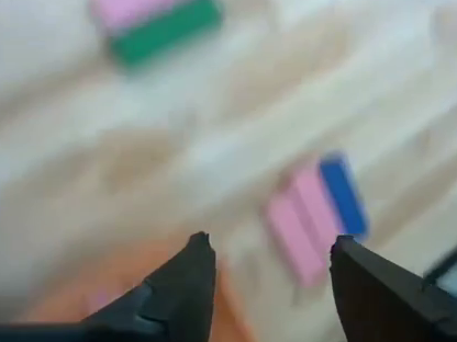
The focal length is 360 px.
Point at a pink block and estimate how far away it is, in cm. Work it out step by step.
Location: (308, 260)
Opposite edges: (282, 246), (306, 233)
Apparent span = √((306 − 282)² + (246 − 233)²) = 27 px
True span ≈ 2.2 cm
Distance from the camera = focal length × true span ÷ apparent span = 360 × 2.2 ÷ 27 = 29.3 cm
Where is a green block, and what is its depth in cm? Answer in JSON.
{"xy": [192, 16], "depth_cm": 22.3}
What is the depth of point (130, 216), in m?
0.24
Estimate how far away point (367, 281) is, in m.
0.08
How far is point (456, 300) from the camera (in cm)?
6.6
